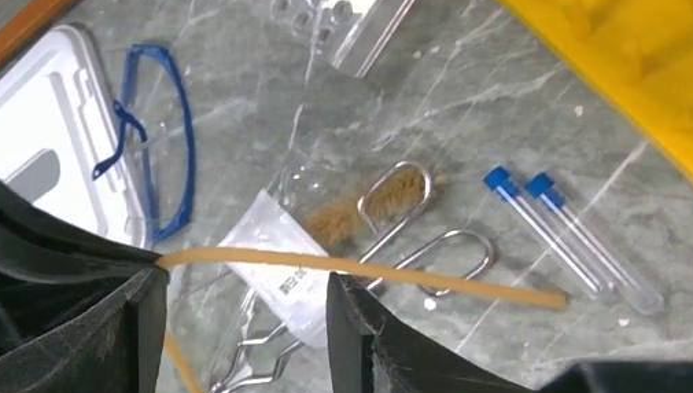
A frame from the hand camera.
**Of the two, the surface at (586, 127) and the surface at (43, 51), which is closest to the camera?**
the surface at (586, 127)

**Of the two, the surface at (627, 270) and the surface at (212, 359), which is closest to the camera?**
the surface at (627, 270)

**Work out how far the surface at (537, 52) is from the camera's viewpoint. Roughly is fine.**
about 33 centimeters

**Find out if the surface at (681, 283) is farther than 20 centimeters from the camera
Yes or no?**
yes

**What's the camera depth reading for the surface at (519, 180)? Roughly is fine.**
about 33 centimeters

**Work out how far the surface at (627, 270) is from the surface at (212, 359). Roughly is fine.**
about 27 centimeters

